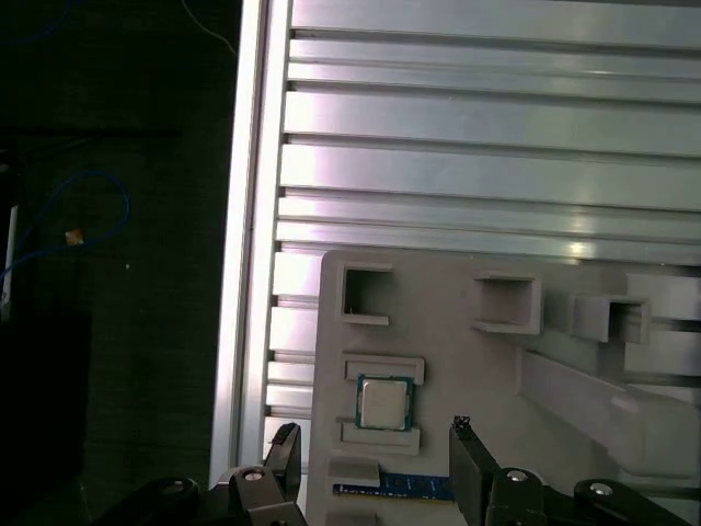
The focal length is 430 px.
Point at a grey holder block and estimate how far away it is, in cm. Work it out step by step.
Location: (354, 364)
Edge pixels: (342, 365), (423, 372)
Size in pixels = sqrt((423 - 342)^2 + (372 - 365)^2) = 81 px
Physical size ≈ 5.5 cm
Distance from the camera = focal length * physical size / size in pixels = 430 * 5.5 / 81 = 29.2 cm
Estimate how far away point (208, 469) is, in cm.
117.0
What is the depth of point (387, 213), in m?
0.318
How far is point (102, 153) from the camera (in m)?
1.220
